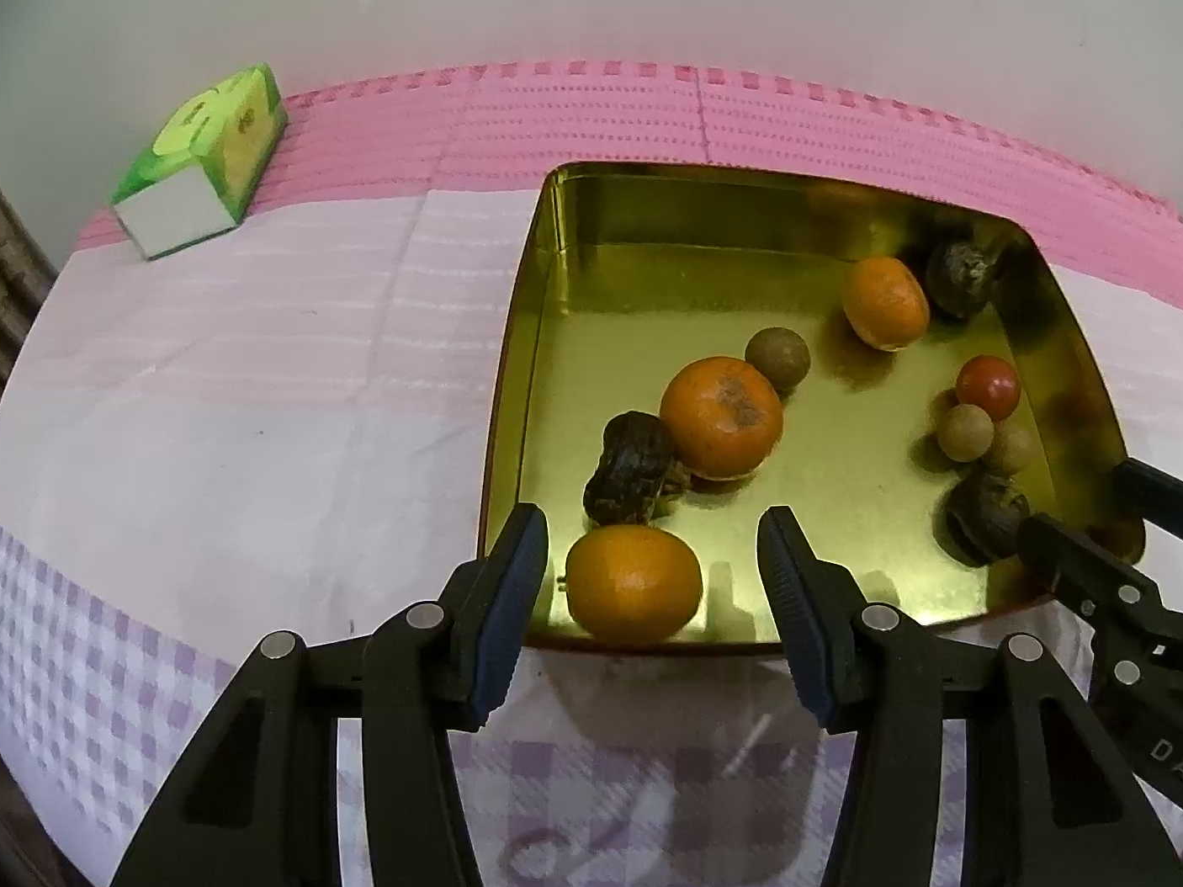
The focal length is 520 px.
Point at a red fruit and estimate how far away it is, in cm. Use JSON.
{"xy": [985, 383], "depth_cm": 18.3}
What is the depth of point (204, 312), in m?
0.208
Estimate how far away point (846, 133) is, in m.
0.311
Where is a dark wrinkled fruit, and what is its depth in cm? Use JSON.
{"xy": [639, 470], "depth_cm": 14.6}
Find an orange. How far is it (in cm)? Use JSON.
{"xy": [719, 409], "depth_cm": 16.2}
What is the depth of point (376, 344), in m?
0.203
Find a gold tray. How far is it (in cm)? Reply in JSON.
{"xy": [649, 268], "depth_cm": 23.1}
